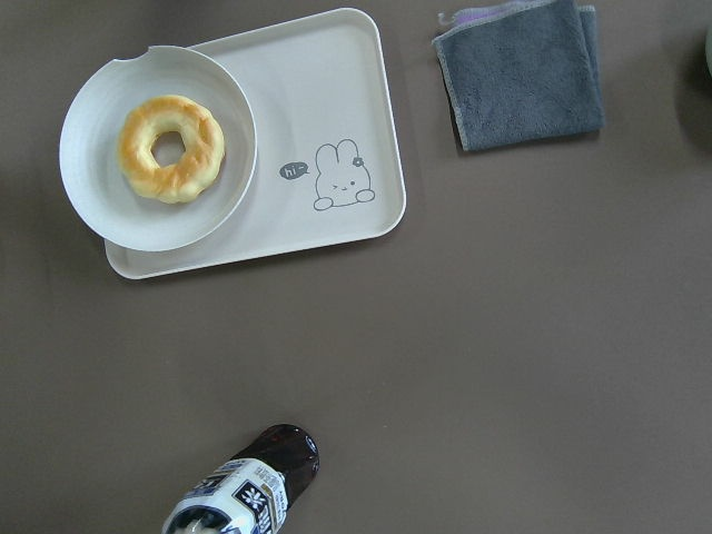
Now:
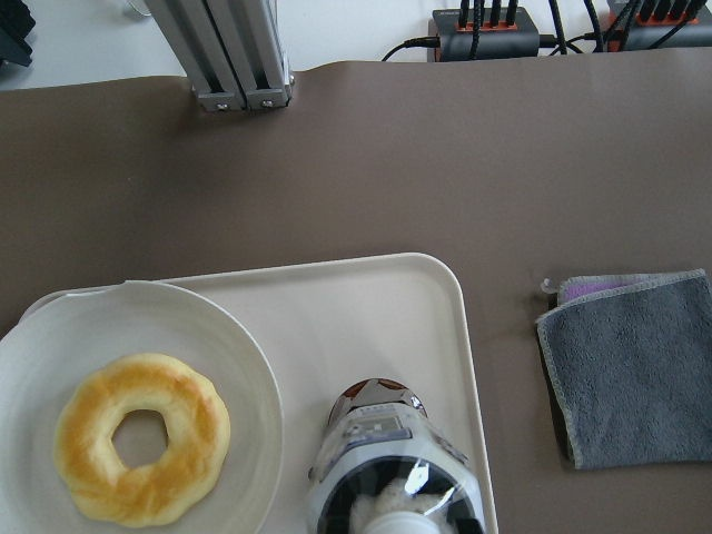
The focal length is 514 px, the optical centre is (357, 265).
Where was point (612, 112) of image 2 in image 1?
out of view
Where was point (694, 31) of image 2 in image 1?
out of view
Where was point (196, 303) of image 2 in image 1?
[196, 59]
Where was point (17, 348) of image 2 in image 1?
[89, 99]
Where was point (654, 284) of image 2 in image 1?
[528, 6]
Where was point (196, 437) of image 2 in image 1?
[200, 141]
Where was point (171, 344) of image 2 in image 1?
[185, 94]
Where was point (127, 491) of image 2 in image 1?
[160, 176]
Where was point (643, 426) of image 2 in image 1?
[516, 114]
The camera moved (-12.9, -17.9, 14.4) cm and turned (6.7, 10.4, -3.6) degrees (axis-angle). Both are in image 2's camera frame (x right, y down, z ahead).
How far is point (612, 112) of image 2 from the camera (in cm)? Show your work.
Match in image 1: out of view, so can't triangulate
Depth by eye ≈ 39.1 cm
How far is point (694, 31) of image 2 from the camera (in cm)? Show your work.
Match in image 1: out of view, so can't triangulate
Depth by eye ≈ 48.6 cm
